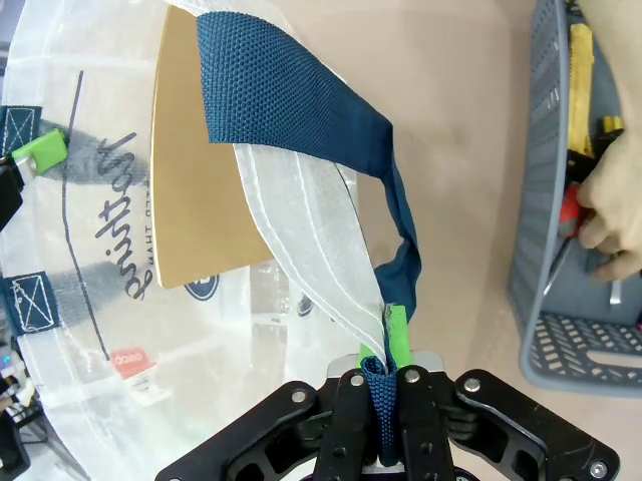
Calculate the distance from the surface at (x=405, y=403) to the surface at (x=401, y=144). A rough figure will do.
roughly 27 centimeters
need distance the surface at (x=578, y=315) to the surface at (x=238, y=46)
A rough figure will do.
roughly 34 centimeters
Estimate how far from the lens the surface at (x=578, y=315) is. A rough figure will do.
roughly 27 centimeters
